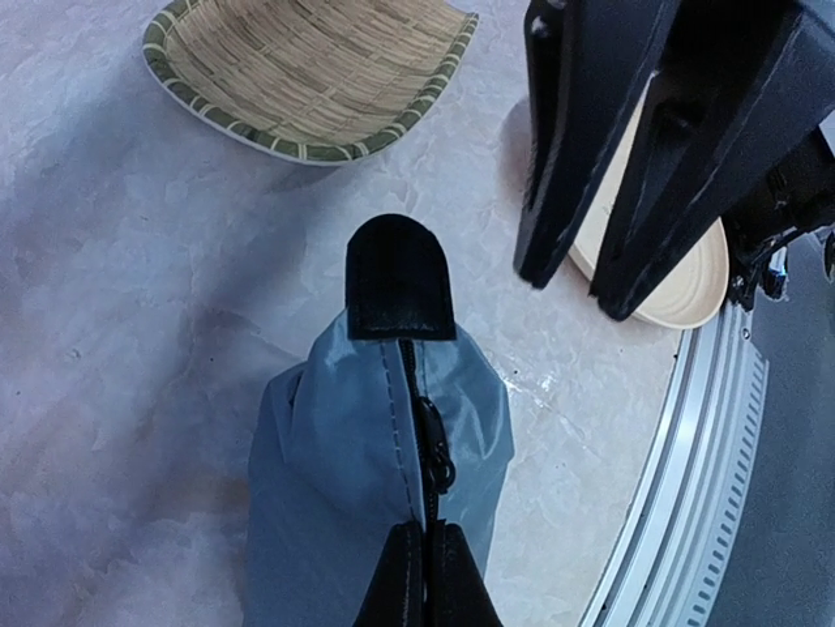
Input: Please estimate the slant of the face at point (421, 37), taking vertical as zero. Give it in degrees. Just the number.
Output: 71
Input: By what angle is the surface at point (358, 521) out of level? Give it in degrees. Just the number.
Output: 67
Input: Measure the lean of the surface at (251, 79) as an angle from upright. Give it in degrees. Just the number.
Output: 79
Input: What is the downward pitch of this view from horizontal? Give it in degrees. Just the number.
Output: 63
